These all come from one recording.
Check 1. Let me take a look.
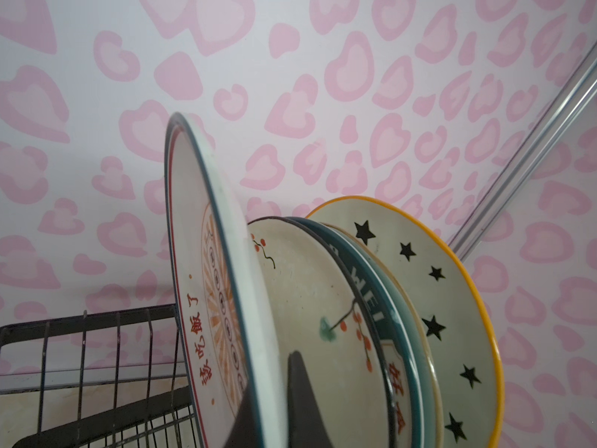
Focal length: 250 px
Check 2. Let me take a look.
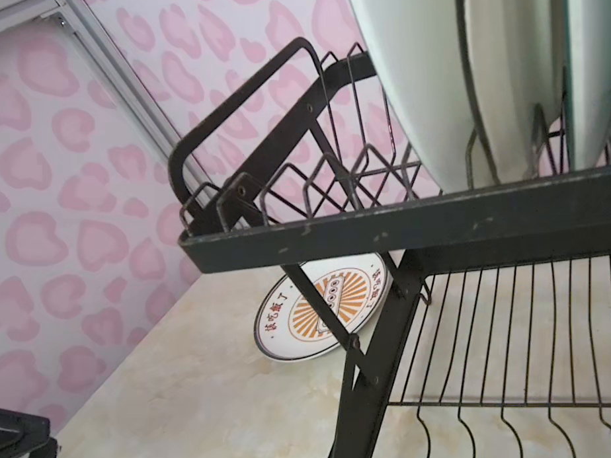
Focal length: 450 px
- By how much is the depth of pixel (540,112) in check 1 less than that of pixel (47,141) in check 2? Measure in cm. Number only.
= 25.1
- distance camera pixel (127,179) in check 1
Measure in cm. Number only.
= 28.1
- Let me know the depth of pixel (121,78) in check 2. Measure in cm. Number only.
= 77.3
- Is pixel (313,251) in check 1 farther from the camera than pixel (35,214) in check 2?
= No
